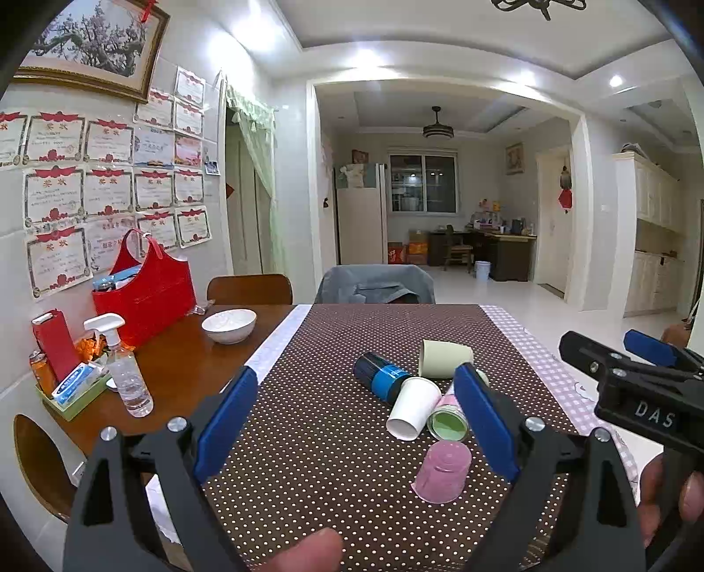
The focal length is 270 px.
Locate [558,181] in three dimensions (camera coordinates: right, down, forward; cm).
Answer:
(298.4, -166.4, 285.4)

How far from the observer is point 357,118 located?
3.607 m

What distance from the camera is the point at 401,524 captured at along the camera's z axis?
22.8 centimetres

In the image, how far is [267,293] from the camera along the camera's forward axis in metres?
1.135

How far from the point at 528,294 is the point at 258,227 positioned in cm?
335.7

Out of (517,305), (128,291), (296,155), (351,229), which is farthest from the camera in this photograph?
(351,229)

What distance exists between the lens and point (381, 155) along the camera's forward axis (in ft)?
15.213

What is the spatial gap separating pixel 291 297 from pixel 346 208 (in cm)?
306.3

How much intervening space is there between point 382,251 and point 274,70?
2.917 metres

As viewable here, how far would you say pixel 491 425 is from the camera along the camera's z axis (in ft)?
0.248

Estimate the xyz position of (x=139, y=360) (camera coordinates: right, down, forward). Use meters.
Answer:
(-0.614, 0.188, 0.579)

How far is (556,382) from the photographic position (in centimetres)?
43.9

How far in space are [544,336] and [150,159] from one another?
9.947ft

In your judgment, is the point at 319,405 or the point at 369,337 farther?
the point at 369,337

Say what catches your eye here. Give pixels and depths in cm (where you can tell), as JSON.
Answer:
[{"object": "dark blue cup", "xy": [381, 374], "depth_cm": 45.4}, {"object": "white bowl", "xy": [229, 325]}, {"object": "pale green cup", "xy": [445, 359], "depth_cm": 49.0}, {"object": "spray bottle", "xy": [126, 374]}, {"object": "pink plastic cup", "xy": [441, 471], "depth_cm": 24.7}, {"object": "red bag", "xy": [148, 293], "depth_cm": 70.8}]

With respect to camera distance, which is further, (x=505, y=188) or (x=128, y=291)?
(x=505, y=188)

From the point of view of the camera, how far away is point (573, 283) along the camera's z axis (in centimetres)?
254.6

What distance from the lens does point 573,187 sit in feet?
7.503
